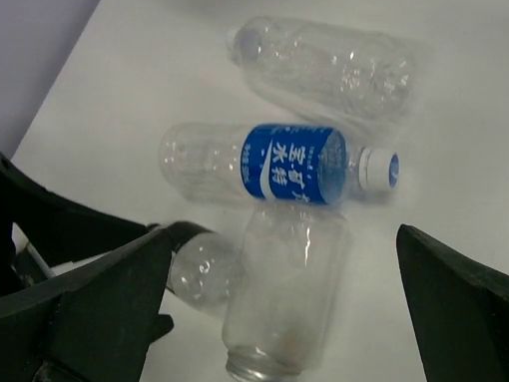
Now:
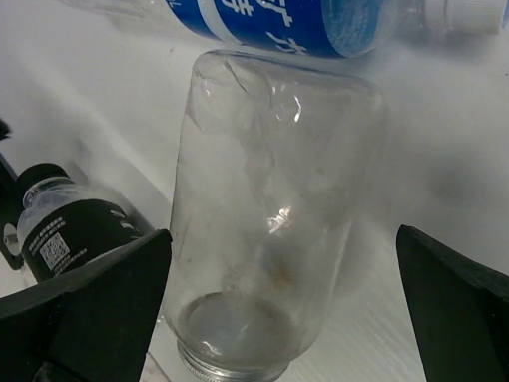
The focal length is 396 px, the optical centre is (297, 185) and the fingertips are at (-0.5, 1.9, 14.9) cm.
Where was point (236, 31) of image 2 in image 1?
[276, 192]
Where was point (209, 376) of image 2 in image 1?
[247, 380]
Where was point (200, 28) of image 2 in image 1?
[257, 192]
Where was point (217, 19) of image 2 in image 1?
[267, 187]
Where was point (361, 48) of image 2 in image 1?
[335, 199]
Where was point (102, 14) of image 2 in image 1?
[185, 192]
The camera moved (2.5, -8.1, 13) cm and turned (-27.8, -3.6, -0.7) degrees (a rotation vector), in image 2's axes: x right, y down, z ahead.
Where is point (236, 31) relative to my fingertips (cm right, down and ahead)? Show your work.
Match in image 1: (276, 192)
Lens distortion: small
With the camera's turn undone = (276, 192) rotated by (27.8, 3.6, 0.7) degrees = (302, -15)
Shift in x = 302 - 236 = 66 px
Pixels from centre = 302 - 297 = 5 px
Depth = (focal length * move right - pixels from centre * move ahead) / shift = (396 * 2.5 - 5 * 13) / 66 = (990 - 65) / 66 = 925 / 66 = 14.0 cm
Right of the camera = (x - centre x) * depth / focal length = (236 - 297) * 14.0 / 396 = -2.2 cm
Down from the camera = (y - centre y) * depth / focal length = (31 - 185) * 14.0 / 396 = -5.4 cm
Offset = (right, down, depth) - fingertips = (-2.2, -5.4, 14.0) - (-0.5, 1.9, 14.9) = (-1.7, -7.3, -0.9) cm
If I closed now, would that point be between the fingertips? no
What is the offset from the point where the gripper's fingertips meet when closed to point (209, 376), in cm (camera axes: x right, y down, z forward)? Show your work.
Match in image 1: (247, 380)
Lens distortion: small
With the camera's turn undone = (247, 380) rotated by (27.8, 3.6, 0.7) degrees = (275, 173)
Shift in y = 173 - 376 = -203 px
Pixels from centre = 173 - 185 = -12 px
Depth = (focal length * move down - pixels from centre * move ahead) / shift = (396 * (-8.1) - (-12) * 13) / (-203) = (-3207.6 - (-156)) / (-203) = -3051.6 / (-203) = 15.0 cm
Right of the camera = (x - centre x) * depth / focal length = (209 - 297) * 15.0 / 396 = -3.3 cm
Down from the camera = (y - centre y) * depth / focal length = (376 - 185) * 15.0 / 396 = 7.2 cm
Offset = (right, down, depth) - fingertips = (-3.3, 7.2, 15.0) - (-0.5, 1.9, 14.9) = (-2.8, 5.3, 0.1) cm
If I closed now, would that point be between the fingertips? no
